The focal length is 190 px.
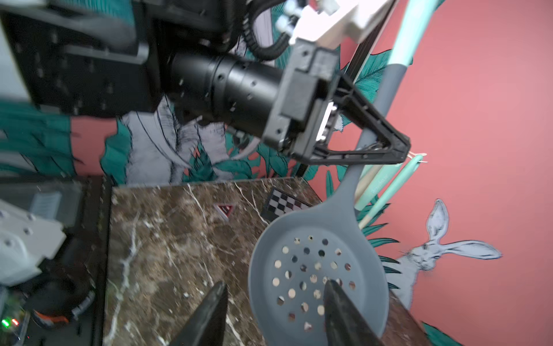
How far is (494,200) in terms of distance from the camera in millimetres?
462

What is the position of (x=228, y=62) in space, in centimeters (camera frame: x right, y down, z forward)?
(-3.4, -8.1, 14.5)

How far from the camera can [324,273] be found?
0.157 metres

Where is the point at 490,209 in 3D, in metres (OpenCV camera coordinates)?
(0.527, 0.070, 0.469)

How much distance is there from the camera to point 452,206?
52.2 centimetres

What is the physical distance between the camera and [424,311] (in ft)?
1.895

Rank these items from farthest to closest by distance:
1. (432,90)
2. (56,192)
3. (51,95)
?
(432,90) → (56,192) → (51,95)

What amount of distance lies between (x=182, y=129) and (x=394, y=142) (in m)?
0.556

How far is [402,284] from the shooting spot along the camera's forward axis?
2.048ft

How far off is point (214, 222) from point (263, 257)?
43.3 cm

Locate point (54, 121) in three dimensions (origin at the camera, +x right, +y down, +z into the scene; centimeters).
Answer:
(-47.7, -11.5, 41.9)

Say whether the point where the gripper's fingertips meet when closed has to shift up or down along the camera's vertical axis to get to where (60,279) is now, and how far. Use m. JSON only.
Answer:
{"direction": "down", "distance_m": 0.076}

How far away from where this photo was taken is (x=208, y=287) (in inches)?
17.01

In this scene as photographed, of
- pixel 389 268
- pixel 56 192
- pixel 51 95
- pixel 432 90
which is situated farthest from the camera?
pixel 389 268

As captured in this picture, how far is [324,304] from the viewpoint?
8.1 cm

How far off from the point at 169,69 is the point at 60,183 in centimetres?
55.9

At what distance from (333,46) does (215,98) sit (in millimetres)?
104

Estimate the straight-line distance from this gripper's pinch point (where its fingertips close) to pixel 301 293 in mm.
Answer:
70

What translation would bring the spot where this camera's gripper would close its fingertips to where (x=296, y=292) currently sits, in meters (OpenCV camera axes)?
(0.018, 0.034, 0.058)

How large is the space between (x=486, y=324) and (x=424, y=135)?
0.470 metres

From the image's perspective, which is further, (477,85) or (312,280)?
(477,85)

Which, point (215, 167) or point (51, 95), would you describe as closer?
point (51, 95)

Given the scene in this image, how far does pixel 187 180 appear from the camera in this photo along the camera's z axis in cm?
68.6

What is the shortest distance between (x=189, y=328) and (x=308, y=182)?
35.02 inches

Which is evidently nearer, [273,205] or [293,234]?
[293,234]

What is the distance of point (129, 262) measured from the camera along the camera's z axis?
16.17 inches

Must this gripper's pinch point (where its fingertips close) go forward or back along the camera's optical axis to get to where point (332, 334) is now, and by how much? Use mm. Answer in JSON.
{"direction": "back", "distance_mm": 20}
